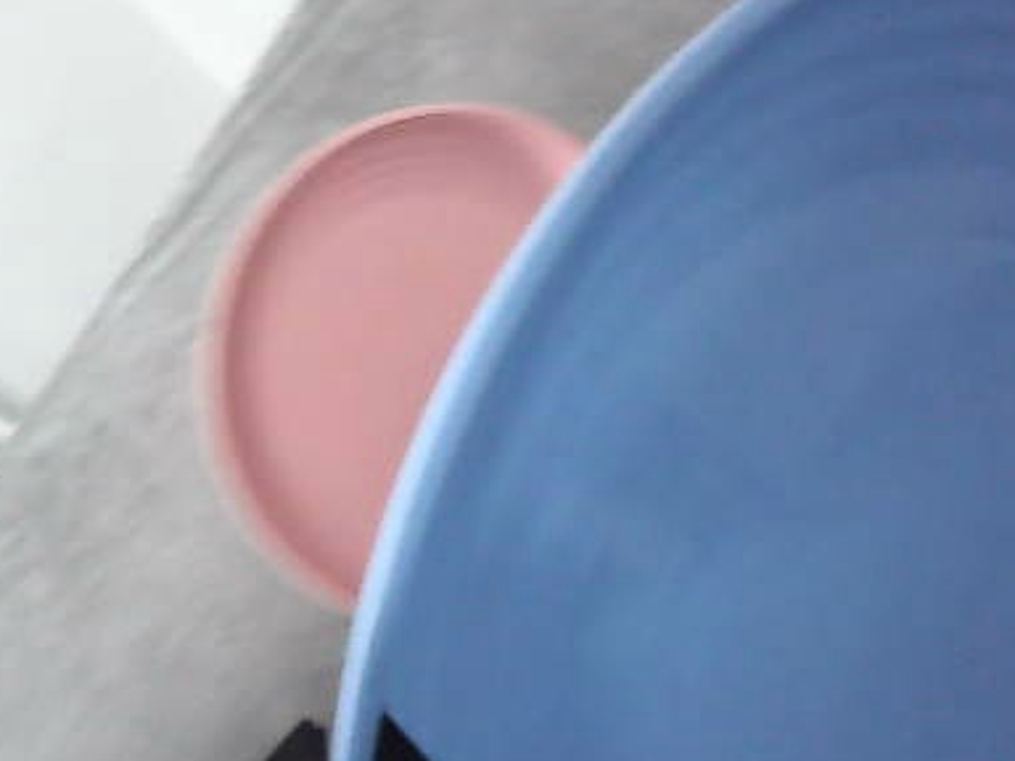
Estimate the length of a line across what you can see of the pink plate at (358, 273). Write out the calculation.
Real size ≈ 16.7 cm
Edge pixels: (246, 518), (454, 107)
Size in pixels = sqrt((454 - 246)^2 + (518 - 107)^2) = 461 px
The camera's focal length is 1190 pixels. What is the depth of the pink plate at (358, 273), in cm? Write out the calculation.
Depth = focal length * real size / size in pixels = 1190 * 16.7 / 461 = 43.1 cm
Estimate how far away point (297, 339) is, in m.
0.452
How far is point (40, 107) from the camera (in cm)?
148.8
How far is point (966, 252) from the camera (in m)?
0.150
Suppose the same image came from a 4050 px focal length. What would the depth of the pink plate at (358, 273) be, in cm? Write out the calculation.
Depth = focal length * real size / size in pixels = 4050 * 16.7 / 461 = 146.7 cm
